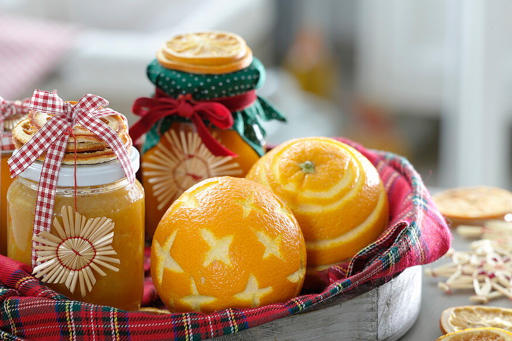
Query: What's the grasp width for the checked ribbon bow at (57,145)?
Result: 57 millimeters
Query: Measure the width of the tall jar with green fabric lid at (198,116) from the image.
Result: 81 millimeters
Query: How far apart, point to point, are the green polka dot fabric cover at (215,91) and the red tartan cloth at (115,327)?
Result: 191 millimeters
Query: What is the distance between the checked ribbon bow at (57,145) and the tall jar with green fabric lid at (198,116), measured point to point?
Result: 133 millimeters
